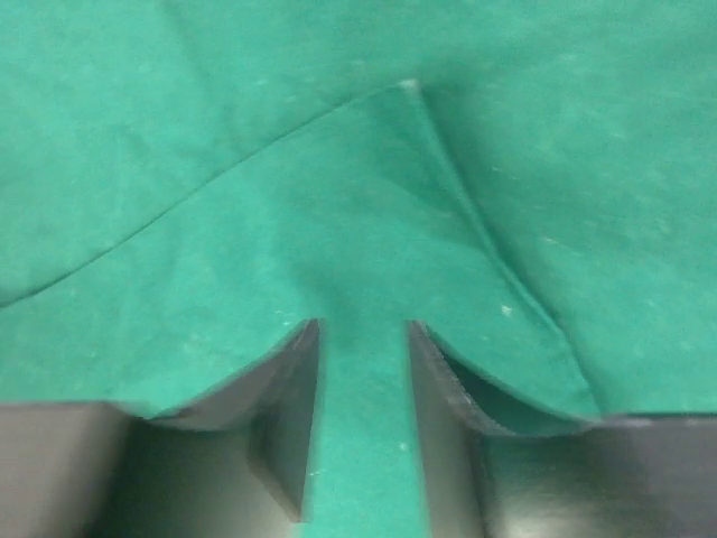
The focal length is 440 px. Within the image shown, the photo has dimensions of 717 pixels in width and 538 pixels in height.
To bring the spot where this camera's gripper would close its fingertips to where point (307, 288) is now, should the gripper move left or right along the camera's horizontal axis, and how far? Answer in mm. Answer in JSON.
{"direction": "left", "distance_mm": 29}

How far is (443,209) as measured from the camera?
0.19m

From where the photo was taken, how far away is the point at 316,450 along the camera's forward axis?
276mm

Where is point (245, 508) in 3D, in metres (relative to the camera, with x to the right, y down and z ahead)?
(-0.018, 0.035, 0.066)

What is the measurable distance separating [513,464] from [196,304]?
223 millimetres

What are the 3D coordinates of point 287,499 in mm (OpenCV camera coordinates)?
(-17, 48, 94)

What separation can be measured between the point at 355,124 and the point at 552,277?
0.11 m

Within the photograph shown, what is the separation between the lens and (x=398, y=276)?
0.21 metres

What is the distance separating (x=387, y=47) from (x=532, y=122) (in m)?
0.06

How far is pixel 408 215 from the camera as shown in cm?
19.7

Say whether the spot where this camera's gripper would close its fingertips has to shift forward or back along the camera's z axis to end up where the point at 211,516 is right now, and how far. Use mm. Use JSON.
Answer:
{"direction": "back", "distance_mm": 91}

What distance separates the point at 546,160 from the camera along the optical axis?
176 millimetres

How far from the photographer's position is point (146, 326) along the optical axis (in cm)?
25.7

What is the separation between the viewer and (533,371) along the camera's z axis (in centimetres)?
21.9

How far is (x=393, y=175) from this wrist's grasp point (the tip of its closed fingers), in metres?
0.07

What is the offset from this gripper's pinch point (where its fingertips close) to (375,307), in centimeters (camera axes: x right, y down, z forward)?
(0.6, -0.2, 7.1)

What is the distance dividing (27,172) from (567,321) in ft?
0.92

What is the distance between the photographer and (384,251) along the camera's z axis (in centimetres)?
20.7

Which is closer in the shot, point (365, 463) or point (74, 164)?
point (74, 164)

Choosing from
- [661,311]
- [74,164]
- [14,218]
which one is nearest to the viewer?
[661,311]

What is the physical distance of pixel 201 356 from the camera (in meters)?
0.26

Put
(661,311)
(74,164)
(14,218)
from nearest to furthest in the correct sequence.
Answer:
(661,311) < (74,164) < (14,218)

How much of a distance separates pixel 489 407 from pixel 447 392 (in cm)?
1.1

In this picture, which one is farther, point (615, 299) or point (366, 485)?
point (366, 485)

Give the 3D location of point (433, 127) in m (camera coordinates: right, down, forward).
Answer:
(0.026, -0.060, 0.178)

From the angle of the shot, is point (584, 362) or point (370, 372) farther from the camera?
point (370, 372)
